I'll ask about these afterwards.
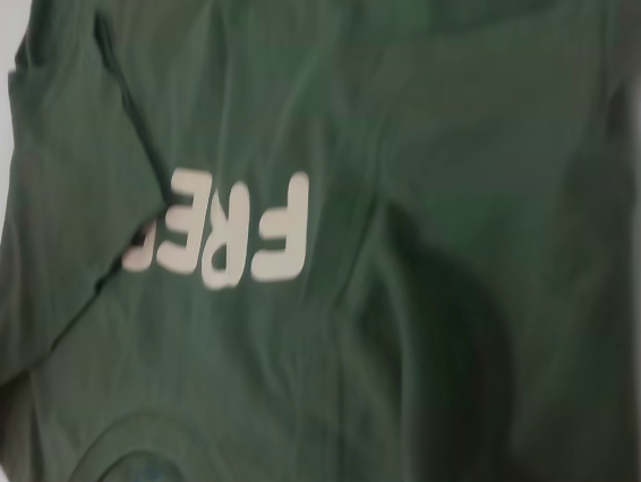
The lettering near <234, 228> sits 32.8 centimeters from the camera.
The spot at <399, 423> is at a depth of 24.1 centimeters.
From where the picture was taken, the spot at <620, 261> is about 20.1 centimeters away.
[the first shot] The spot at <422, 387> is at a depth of 23.5 centimeters.
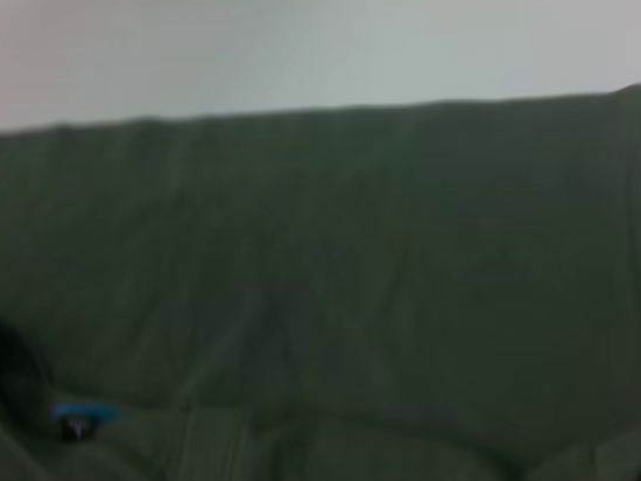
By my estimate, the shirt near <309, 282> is 36.3 centimeters from the camera.
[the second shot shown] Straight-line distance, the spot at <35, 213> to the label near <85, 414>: 17.4 centimeters.
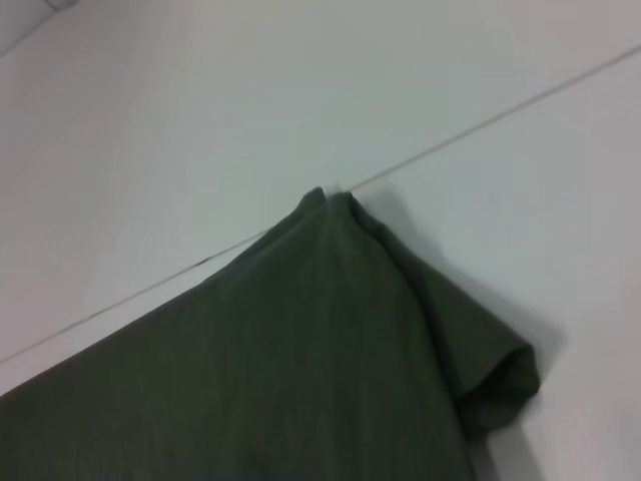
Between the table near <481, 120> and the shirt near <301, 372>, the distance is 17.3 centimeters.
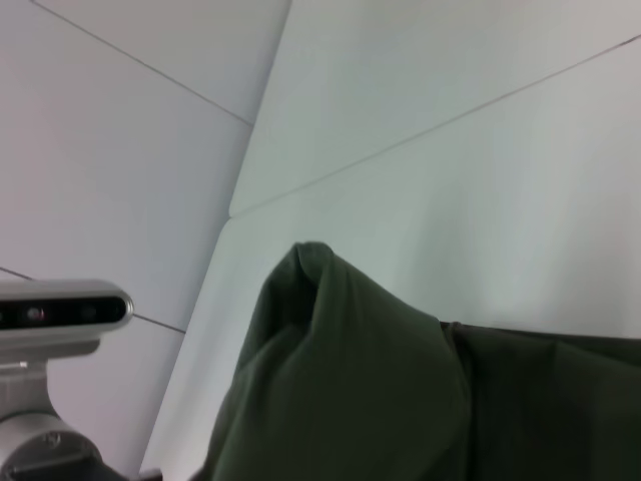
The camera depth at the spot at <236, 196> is 102.4 centimeters.
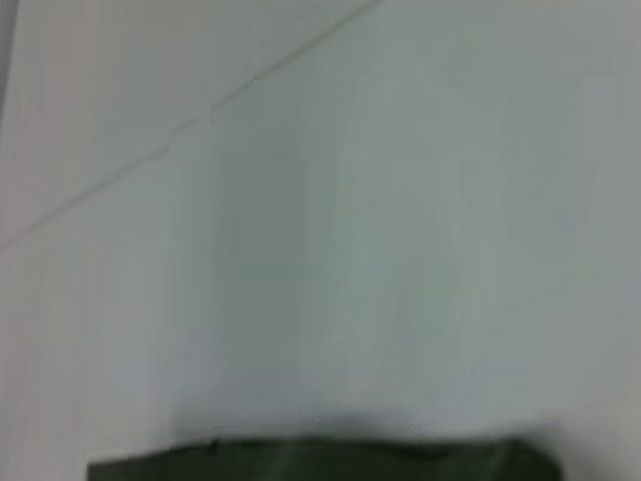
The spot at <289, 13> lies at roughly 44.5 centimeters from the camera.
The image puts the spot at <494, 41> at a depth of 32.1 centimeters.
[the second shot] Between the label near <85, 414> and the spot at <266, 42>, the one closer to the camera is the label near <85, 414>.
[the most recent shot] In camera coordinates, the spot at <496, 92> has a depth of 31.3 centimeters.
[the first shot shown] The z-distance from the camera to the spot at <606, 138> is 20.7 centimeters.
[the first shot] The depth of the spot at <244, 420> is 30.4 centimeters.
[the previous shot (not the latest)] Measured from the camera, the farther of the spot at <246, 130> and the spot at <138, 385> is the spot at <246, 130>.
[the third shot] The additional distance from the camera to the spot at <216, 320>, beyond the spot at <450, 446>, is 14.1 centimeters.
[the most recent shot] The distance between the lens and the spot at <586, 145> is 27.6 centimeters.
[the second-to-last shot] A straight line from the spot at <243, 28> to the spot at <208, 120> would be 19.7 centimeters long.
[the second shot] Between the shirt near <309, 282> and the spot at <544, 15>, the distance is 26.9 centimeters.
